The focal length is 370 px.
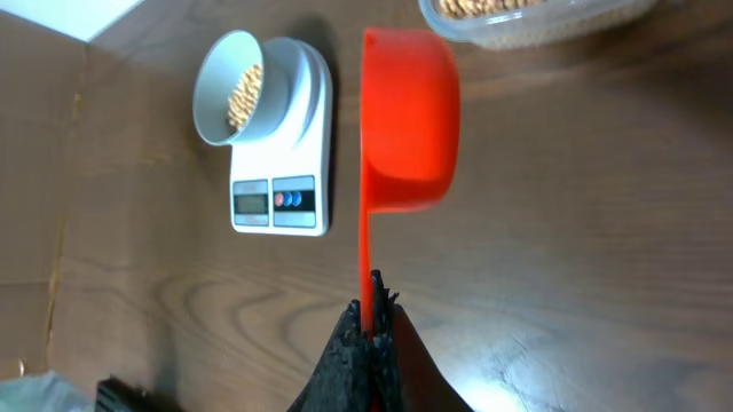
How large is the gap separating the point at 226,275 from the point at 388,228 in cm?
25.9

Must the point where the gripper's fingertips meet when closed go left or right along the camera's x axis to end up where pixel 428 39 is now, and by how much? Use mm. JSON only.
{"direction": "right", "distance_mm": 20}

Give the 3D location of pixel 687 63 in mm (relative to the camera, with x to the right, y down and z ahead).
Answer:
(203, -88, 231)

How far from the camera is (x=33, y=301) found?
0.861m

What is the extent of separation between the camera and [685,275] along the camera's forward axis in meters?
0.221

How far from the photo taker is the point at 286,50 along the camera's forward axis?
1.307 feet

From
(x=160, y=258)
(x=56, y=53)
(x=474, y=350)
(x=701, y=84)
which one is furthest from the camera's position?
(x=56, y=53)

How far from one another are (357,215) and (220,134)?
0.181 meters

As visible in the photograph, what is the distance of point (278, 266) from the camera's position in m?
0.431

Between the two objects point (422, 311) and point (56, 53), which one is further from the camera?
point (56, 53)

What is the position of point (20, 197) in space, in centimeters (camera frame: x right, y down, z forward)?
(-78.9, -1.6, 84.6)

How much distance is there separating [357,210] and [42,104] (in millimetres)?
950

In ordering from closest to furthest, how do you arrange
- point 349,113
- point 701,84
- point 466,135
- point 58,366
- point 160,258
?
point 701,84 → point 466,135 → point 349,113 → point 160,258 → point 58,366

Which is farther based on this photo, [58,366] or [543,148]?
[58,366]

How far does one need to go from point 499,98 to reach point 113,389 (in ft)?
2.420

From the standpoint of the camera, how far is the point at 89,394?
70.8 centimetres

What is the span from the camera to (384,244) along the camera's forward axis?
348 millimetres

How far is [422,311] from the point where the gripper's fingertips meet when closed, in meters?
0.238

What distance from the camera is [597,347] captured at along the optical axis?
243 mm

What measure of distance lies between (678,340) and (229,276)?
44.8 centimetres

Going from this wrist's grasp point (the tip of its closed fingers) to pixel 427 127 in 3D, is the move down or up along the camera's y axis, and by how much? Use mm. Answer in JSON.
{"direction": "up", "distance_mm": 56}

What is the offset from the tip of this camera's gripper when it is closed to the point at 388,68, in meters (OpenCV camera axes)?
(0.007, -0.073, 0.008)

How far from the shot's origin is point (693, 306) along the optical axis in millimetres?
218

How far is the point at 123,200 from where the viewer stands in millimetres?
703

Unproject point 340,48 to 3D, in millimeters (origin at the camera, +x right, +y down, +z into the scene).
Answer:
(-24, -171, 407)

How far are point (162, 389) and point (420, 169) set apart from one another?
62.5 centimetres

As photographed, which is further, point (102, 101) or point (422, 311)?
point (102, 101)
